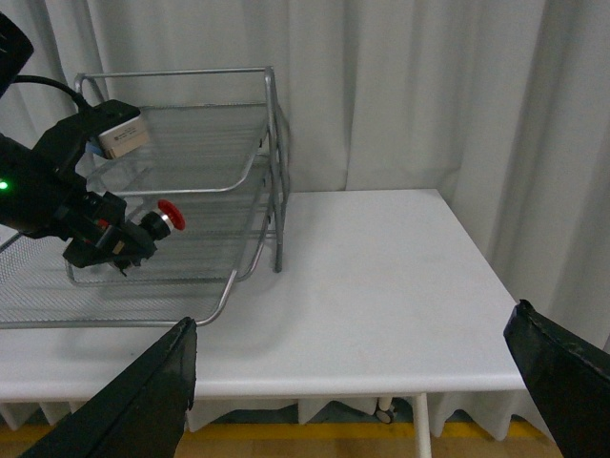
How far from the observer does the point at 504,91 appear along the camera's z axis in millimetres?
616

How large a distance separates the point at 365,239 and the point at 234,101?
1.038 feet

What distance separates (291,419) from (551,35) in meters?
1.032

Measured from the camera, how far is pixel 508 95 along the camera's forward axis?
619mm

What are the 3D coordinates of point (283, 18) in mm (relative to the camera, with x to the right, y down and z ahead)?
(-36, -351, 616)

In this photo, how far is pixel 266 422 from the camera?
103.9 centimetres

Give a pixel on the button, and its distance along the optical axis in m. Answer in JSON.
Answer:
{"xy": [170, 216], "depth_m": 0.412}

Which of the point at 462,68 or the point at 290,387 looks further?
the point at 462,68

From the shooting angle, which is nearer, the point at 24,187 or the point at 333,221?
the point at 24,187

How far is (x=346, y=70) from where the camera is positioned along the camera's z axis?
25.96 inches

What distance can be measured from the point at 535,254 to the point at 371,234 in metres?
0.387

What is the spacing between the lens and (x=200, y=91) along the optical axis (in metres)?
0.625

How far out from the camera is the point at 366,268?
0.570m

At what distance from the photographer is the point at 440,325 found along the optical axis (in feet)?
1.524

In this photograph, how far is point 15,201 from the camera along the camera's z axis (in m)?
0.265

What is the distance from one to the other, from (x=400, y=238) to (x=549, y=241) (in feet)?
1.120

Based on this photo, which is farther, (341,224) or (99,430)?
(341,224)

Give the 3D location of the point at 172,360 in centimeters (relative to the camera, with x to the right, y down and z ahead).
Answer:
(-2.9, 2.8, 8.4)
